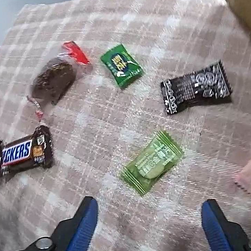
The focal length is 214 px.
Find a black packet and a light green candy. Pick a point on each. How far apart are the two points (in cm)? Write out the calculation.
Black packet: at (196, 87), depth ≈ 14.3 cm
Light green candy: at (152, 164), depth ≈ 14.9 cm
Gap in the image plane ≈ 6.2 cm
Depth gap = 14.9 − 14.3 = 0.6 cm
Total distance = √(gap in the image plane² + depth gap²) = √(6.2² + 0.6²) = 6.2 cm
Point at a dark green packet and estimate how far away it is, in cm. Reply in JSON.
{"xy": [122, 66], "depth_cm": 17.1}
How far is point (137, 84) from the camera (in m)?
0.17
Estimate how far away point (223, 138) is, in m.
0.14
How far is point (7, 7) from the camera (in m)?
0.26
